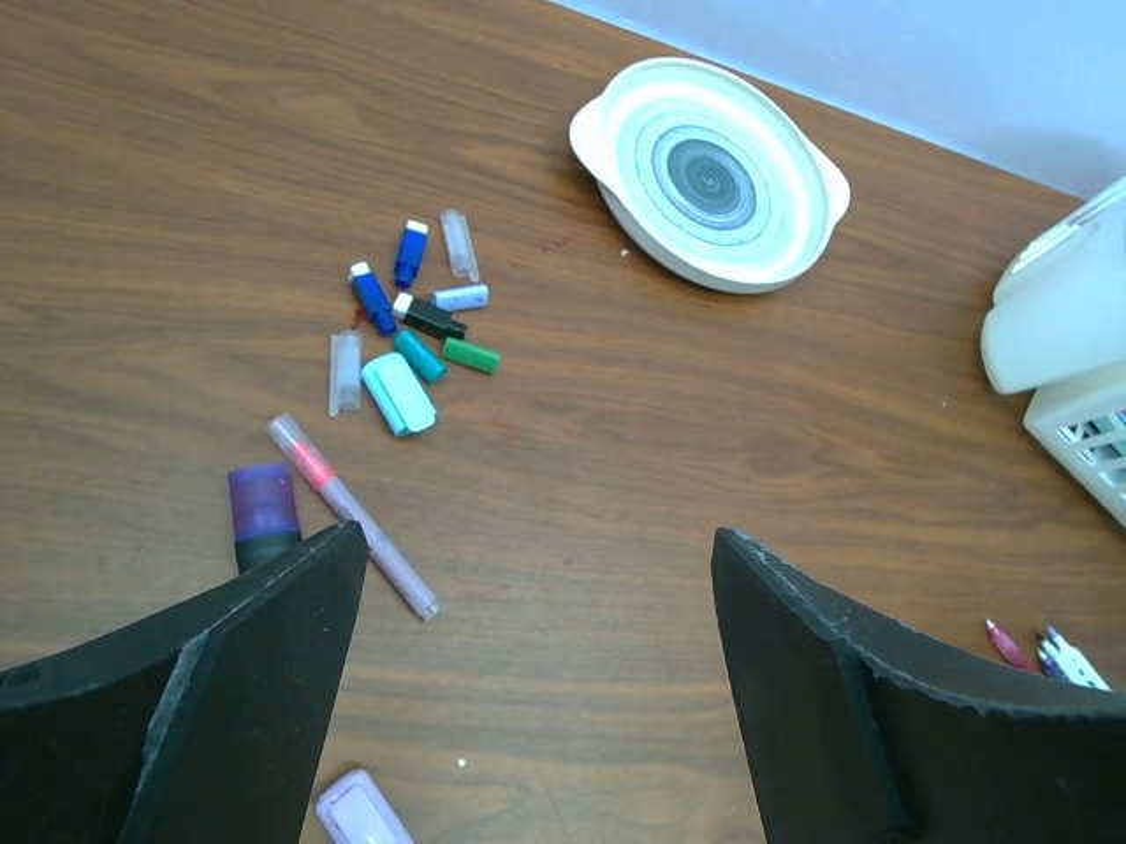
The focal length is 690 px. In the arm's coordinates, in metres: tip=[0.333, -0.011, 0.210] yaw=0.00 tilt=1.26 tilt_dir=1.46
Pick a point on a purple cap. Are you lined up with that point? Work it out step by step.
Purple cap: at (264, 509)
Going straight down, the gripper lands at: (413, 634)
Error right in the picture ~ -0.072 m
Error up in the picture ~ 0.049 m
Picture right, in the arm's axes = (cos(yaw), sin(yaw)) = (cos(0.00), sin(0.00)) = (1.000, 0.000)
Picture up, in the arm's axes = (-sin(yaw), cos(yaw)) = (0.000, 1.000)
Move = error right * picture right + error up * picture up = -0.072 * (1.000, 0.000) + 0.049 * (0.000, 1.000) = (-0.072, 0.049) m
Target = tip + move = (0.333, -0.011) + (-0.072, 0.049) = (0.261, 0.038) m
Distance to move = sqrt((-0.072)**2 + 0.049**2) = 0.087 m
Lined up (within 0.02 m)? 0.087 >= 0.02, so no
